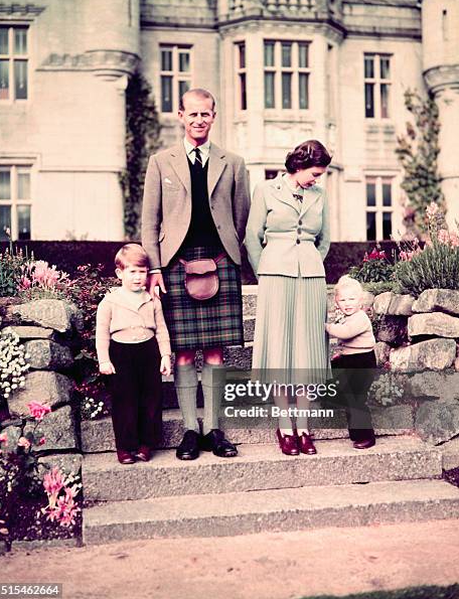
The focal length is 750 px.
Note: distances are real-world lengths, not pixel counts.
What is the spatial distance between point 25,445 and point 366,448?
74.4 inches

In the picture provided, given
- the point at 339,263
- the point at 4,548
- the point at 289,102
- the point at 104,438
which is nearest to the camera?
the point at 4,548

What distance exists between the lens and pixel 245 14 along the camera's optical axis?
1479cm

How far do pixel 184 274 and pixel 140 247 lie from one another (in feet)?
0.94

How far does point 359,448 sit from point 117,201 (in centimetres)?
1102

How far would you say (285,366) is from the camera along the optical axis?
4127 mm

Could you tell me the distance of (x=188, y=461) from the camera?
158 inches

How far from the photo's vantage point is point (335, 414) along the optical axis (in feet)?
15.0

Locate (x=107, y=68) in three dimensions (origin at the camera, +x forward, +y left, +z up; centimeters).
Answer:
(1428, 233, 439)

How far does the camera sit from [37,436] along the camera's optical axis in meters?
4.07

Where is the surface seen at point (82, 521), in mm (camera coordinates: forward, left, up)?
(3759, 737, -1112)

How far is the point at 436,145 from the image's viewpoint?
16066 millimetres

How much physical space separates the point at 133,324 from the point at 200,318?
1.25ft

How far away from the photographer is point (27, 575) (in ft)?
10.7

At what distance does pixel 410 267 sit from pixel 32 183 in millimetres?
10696

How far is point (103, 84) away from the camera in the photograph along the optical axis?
14.4 m

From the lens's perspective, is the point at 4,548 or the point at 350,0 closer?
the point at 4,548

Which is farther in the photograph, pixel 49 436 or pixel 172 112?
pixel 172 112

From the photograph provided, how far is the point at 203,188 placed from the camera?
4.14 meters

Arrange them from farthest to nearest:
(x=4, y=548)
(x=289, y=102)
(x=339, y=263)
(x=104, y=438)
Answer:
(x=289, y=102)
(x=339, y=263)
(x=104, y=438)
(x=4, y=548)

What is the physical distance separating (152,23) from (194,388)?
496 inches

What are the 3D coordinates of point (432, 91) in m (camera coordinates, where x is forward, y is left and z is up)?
(16.12, -4.36, 4.48)
